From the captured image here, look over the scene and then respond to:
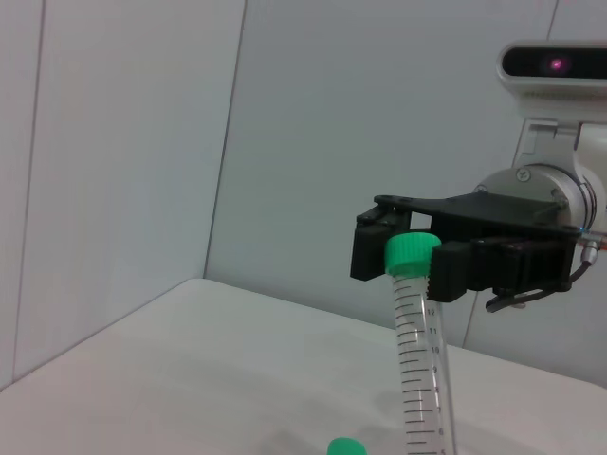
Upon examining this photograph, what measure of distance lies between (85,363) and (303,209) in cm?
37.8

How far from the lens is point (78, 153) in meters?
0.513

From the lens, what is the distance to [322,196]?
2.667 feet

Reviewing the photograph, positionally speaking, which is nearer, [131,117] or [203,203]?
[131,117]

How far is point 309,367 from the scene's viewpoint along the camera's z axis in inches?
24.73

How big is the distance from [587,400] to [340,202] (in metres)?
0.388

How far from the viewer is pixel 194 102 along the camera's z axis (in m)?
0.712

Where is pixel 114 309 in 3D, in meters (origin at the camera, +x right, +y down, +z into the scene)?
(-0.201, 0.087, 0.639)

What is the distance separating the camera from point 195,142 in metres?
0.739

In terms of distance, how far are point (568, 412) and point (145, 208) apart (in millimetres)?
522

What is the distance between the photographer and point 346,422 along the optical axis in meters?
0.537

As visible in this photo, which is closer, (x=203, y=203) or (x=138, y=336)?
(x=138, y=336)

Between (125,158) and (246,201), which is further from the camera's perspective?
(246,201)

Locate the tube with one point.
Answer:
[416,360]

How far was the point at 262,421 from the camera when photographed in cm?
51.2

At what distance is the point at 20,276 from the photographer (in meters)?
0.479

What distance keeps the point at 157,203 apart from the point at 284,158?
0.697ft

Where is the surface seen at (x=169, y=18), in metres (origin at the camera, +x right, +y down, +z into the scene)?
(-0.133, -0.222, 0.608)
